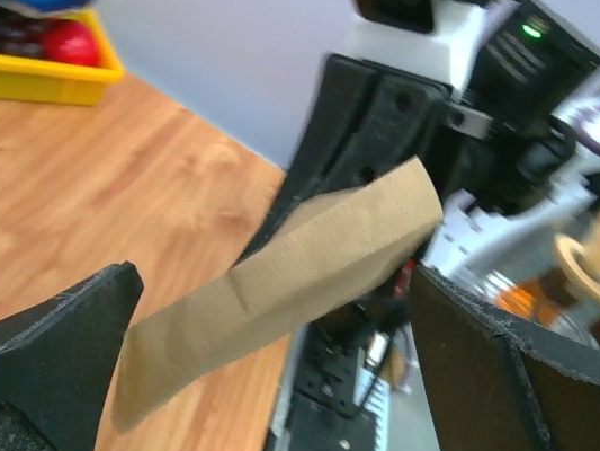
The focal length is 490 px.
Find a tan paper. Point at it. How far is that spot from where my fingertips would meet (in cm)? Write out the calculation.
Where the fingertips would meet: at (267, 276), depth ≈ 14.9 cm
Tan paper: at (354, 231), depth ≈ 12.3 cm
Ahead = object depth - fingertip depth = 12.3 - 14.9 = -2.6 cm
Right of the fingertips ≈ 2.2 cm
Down from the fingertips ≈ -1.4 cm
Straight-line distance = √(ahead² + right² + down²) = √((-2.6)² + 2.2² + (-1.4)²) = 3.7 cm
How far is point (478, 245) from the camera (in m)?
0.47
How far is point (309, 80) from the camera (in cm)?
72.7
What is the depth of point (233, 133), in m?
0.81
